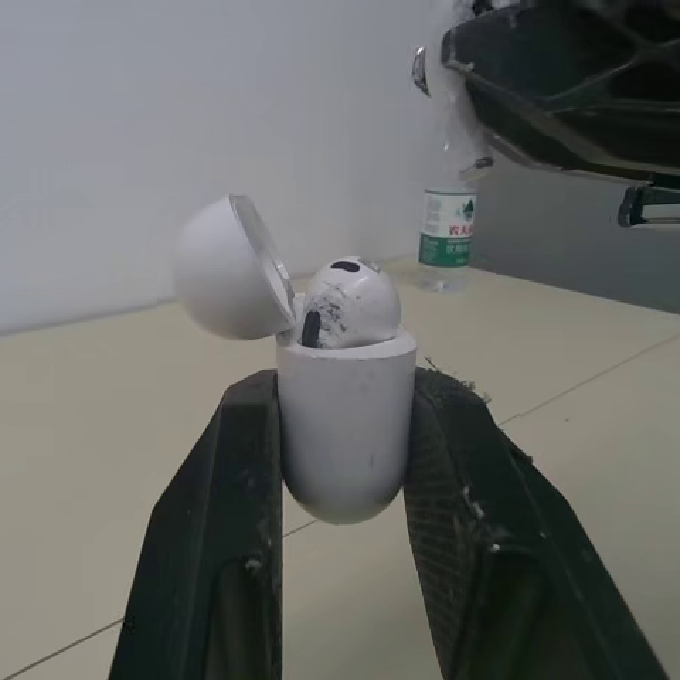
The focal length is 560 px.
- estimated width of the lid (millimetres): 15
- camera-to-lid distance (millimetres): 74
